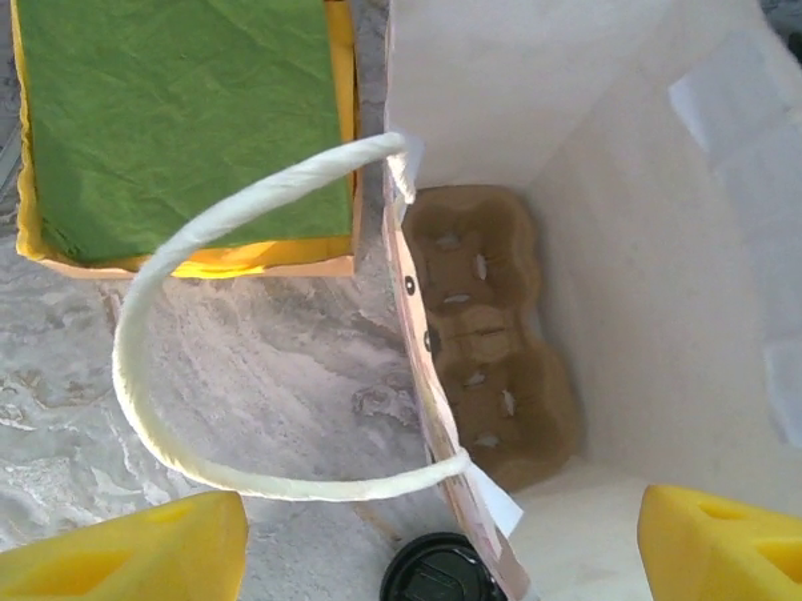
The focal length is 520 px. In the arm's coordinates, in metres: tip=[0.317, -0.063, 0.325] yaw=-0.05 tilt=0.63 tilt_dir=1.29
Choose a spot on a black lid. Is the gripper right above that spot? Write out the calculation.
Black lid: pixel (440, 592)
Going straight down, the gripper lands at: (375, 434)
Offset right in the picture ≈ 0.047 m
Offset up in the picture ≈ -0.112 m
Picture right, in the arm's axes = (cos(yaw), sin(yaw)) = (cos(-0.05), sin(-0.05)) = (0.999, -0.050)
Picture up, in the arm's axes = (-sin(yaw), cos(yaw)) = (0.050, 0.999)
Move = offset right × picture right + offset up × picture up = 0.047 × (0.999, -0.050) + (-0.112) × (0.050, 0.999) = (0.041, -0.114) m
Goal = tip + move = (0.317, -0.063) + (0.041, -0.114) = (0.358, -0.177) m
Length of the move = √(0.041² + (-0.114)²) = 0.121 m
Lined up (within 0.02 m)? 0.121 ≥ 0.02, so no
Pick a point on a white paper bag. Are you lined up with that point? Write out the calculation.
White paper bag: pixel (656, 129)
Going straight down, the gripper lands at: (375, 434)
Offset right in the picture ≈ 0.116 m
Offset up in the picture ≈ 0.142 m
Picture right, in the arm's axes = (cos(yaw), sin(yaw)) = (cos(-0.05), sin(-0.05)) = (0.999, -0.050)
Picture up, in the arm's axes = (-sin(yaw), cos(yaw)) = (0.050, 0.999)
Move = offset right × picture right + offset up × picture up = 0.116 × (0.999, -0.050) + 0.142 × (0.050, 0.999) = (0.123, 0.136) m
Goal = tip + move = (0.317, -0.063) + (0.123, 0.136) = (0.440, 0.073) m
Length of the move = √(0.123² + 0.136²) = 0.183 m
Lined up (within 0.02 m)? 0.183 ≥ 0.02, so no
